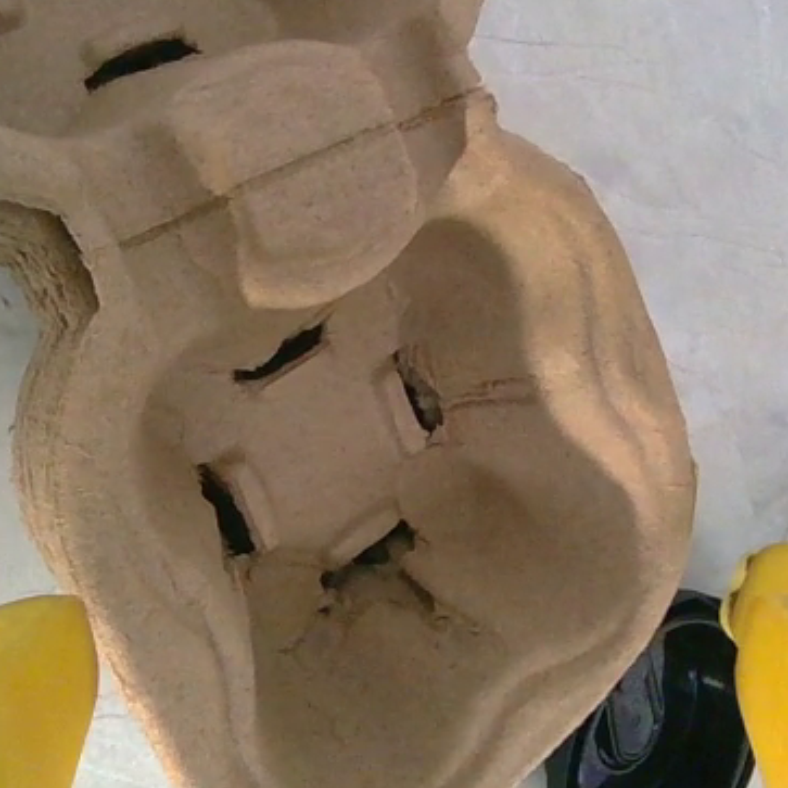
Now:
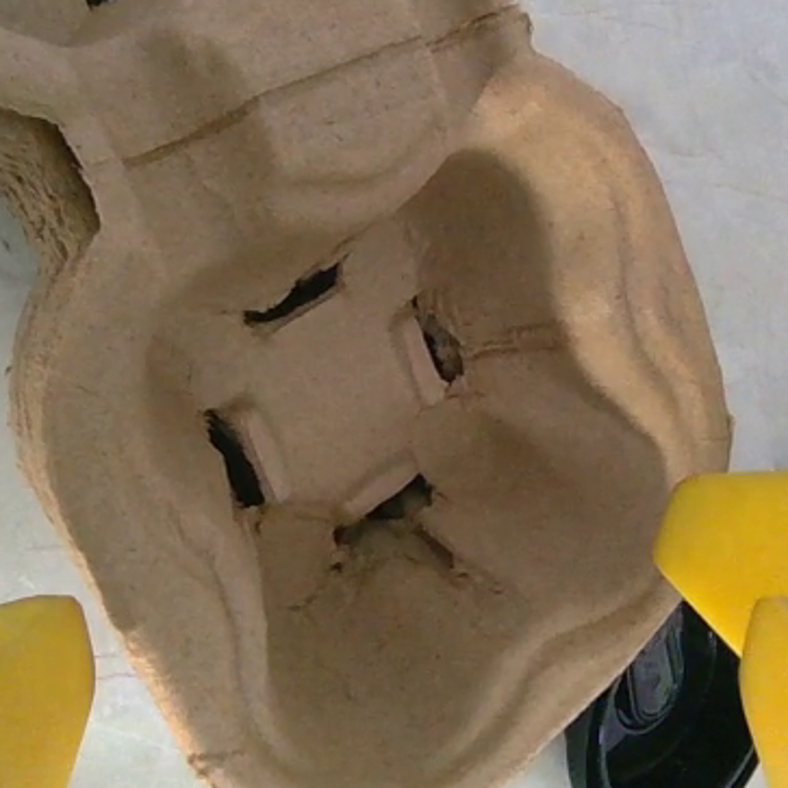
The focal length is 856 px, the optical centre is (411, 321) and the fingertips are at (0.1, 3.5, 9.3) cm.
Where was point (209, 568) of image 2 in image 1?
[200, 617]
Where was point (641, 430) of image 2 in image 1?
[610, 477]
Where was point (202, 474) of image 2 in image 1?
[194, 527]
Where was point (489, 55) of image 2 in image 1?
[458, 132]
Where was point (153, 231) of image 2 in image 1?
[146, 307]
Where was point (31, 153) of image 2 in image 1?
[35, 236]
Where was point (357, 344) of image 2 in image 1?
[341, 397]
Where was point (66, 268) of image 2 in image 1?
[66, 338]
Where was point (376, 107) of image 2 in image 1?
[351, 188]
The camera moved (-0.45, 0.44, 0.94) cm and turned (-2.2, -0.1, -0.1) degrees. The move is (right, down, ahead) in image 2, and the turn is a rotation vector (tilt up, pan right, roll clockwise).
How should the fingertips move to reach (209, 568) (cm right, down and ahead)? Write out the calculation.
Same point in image 1: (200, 617)
Lens distortion: small
Corrected for the turn = (200, 617) rotated by (2.2, 0.1, 0.1) degrees = (204, 580)
Disparity in y = 580 - 568 = 12 px
Pixels from centre = 580 - 321 = 259 px
Depth = (focal length × move down - pixels from centre × move ahead) / disparity = (856 × 0.44 - 259 × 0.94) / 12 = (376.64 - 243.46) / 12 = 133.18 / 12 = 11.1 cm
Right of the camera = (x - centre x) × depth / focal length = (209 - 411) × 11.1 / 856 = -2.6 cm
Down from the camera = (y - centre y) × depth / focal length = (568 - 321) × 11.1 / 856 = 3.2 cm
From the fingertips = (right, down, depth) - fingertips = (-2.6, 3.2, 11.1) - (0.1, 3.5, 9.3) = (-2.7, -0.3, 1.8) cm
Between the fingers? no
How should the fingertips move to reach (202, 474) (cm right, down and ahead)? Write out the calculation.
Same point in image 1: (194, 527)
Lens distortion: small
Corrected for the turn = (194, 527) rotated by (2.2, 0.1, 0.1) degrees = (197, 492)
Disparity in y = 492 - 474 = 18 px
Pixels from centre = 492 - 321 = 171 px
Depth = (focal length × move down - pixels from centre × move ahead) / disparity = (856 × 0.44 - 171 × 0.94) / 18 = (376.64 - 160.74) / 18 = 215.9 / 18 = 12.0 cm
Right of the camera = (x - centre x) × depth / focal length = (202 - 411) × 12.0 / 856 = -2.9 cm
Down from the camera = (y - centre y) × depth / focal length = (474 - 321) × 12.0 / 856 = 2.1 cm
From the fingertips = (right, down, depth) - fingertips = (-2.9, 2.1, 12.0) - (0.1, 3.5, 9.3) = (-3.0, -1.4, 2.7) cm
Between the fingers? no
